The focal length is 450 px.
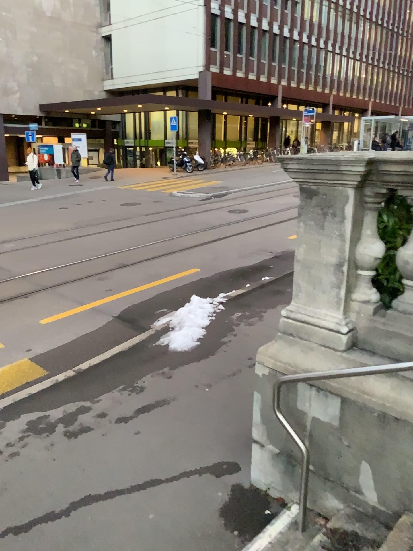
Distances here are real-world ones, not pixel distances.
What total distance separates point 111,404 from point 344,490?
2.19m

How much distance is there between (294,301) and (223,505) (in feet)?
4.53

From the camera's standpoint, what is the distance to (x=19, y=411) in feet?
13.2

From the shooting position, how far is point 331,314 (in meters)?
2.61

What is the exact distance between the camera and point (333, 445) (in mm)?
2566

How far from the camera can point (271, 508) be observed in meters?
2.79

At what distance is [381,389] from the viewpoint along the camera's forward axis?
235 centimetres

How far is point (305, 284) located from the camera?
2.67 metres

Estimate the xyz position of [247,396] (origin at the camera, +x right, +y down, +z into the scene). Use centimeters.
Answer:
(37, 112, 403)

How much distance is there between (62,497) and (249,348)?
8.30 feet

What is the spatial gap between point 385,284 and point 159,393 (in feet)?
7.84

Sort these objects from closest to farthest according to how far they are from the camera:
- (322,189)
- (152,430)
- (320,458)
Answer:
(322,189) → (320,458) → (152,430)

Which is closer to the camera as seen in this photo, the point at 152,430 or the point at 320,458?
the point at 320,458

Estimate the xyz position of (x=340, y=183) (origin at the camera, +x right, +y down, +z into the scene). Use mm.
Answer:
(699, -450, 2369)

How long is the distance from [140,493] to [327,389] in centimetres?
146

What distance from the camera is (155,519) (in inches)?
111

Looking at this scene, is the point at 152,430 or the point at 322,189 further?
the point at 152,430

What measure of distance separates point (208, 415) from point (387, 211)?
2.23 meters

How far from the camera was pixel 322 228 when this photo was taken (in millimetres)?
2523

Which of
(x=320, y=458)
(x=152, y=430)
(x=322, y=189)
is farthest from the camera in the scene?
(x=152, y=430)

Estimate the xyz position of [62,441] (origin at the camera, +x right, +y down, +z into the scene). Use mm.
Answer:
(-1125, 1348, 3570)

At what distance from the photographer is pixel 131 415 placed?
3.86 meters
